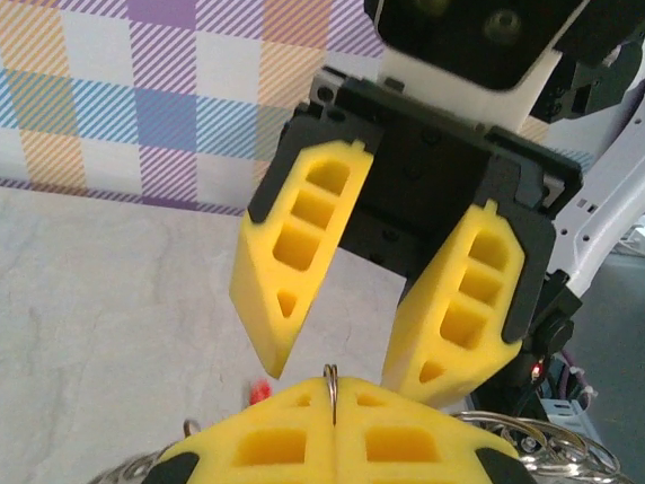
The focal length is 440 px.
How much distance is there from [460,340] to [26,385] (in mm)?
424

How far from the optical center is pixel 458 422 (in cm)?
7.1

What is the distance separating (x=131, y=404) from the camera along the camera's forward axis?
1.304 ft

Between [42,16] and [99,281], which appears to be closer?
[99,281]

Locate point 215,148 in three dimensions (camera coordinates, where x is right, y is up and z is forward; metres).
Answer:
(-0.163, 0.144, 0.680)

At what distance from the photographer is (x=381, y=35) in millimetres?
124

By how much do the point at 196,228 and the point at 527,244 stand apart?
0.572 meters

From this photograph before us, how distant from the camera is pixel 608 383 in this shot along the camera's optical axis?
1.618ft

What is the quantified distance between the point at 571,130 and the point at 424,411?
704 millimetres

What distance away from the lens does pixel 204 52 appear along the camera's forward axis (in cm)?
60.6

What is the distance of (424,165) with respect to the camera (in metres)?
0.144

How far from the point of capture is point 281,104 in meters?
0.644

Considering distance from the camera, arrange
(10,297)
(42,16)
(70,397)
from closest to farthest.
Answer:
(70,397) → (10,297) → (42,16)

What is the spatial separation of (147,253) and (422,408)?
1.840 feet

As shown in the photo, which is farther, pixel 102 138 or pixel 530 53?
pixel 102 138

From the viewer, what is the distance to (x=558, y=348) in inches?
15.85

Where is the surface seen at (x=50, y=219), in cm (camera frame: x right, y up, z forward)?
(-37.3, 3.1, 60.9)
